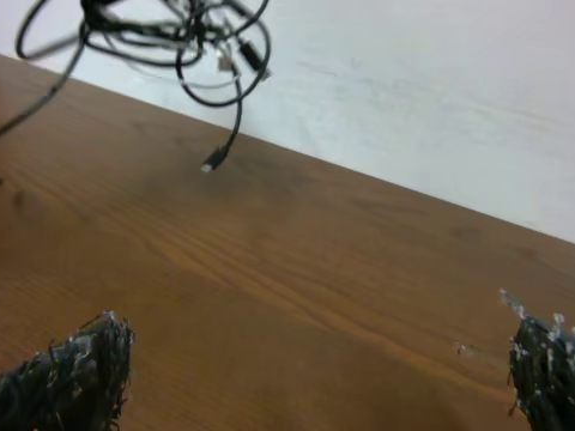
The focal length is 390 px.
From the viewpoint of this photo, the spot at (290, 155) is 64.8 centimeters away.
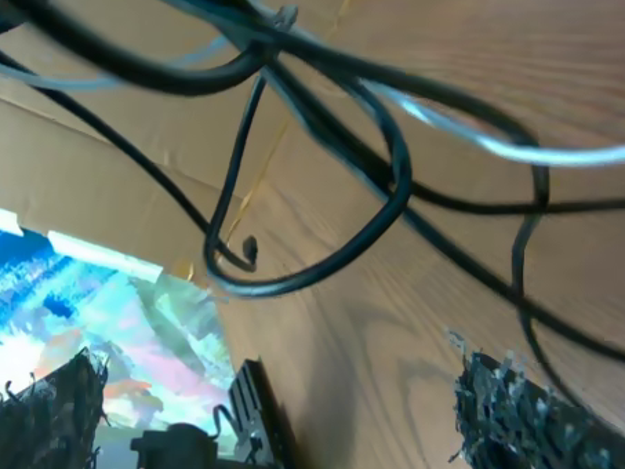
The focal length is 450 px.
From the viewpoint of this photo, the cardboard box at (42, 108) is 73.3 centimeters away.
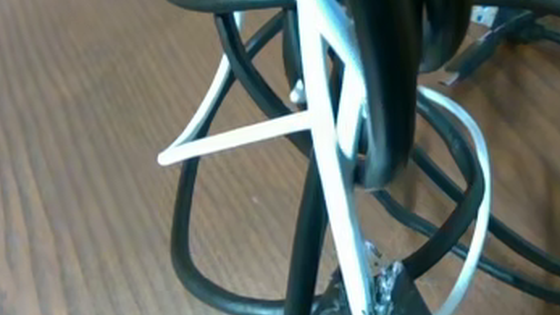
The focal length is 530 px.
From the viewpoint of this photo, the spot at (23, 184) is 25.8 centimeters away.
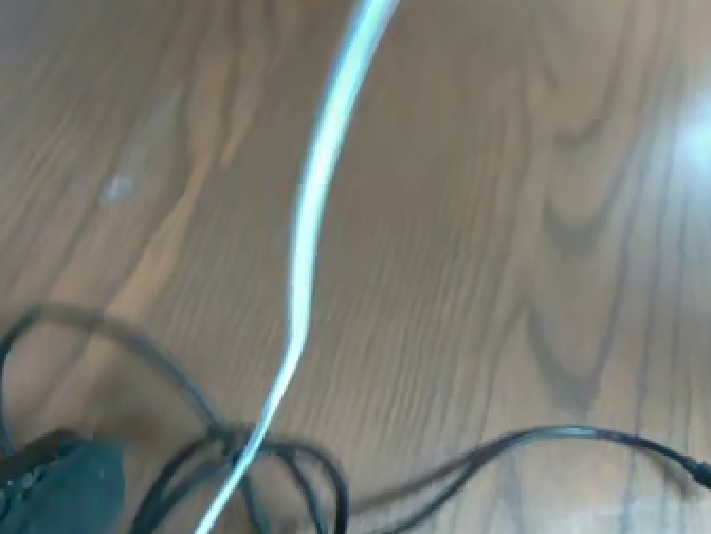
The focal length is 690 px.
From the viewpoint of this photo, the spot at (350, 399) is 33.1 centimeters away.
